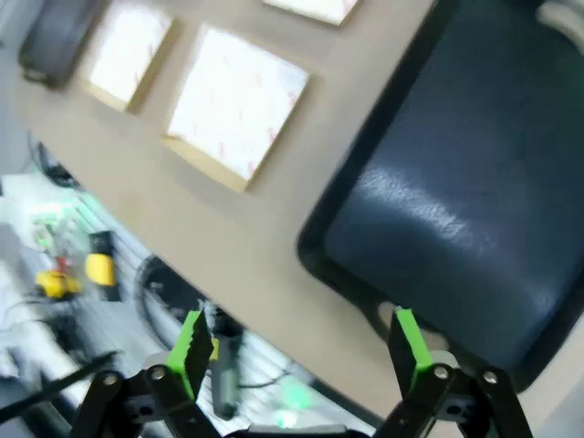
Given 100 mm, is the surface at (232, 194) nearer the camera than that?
No.
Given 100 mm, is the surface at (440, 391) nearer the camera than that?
Yes.
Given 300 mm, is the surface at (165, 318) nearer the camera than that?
No.
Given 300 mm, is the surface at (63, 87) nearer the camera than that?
No.
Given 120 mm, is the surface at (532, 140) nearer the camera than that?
No.
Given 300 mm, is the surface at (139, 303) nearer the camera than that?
No.
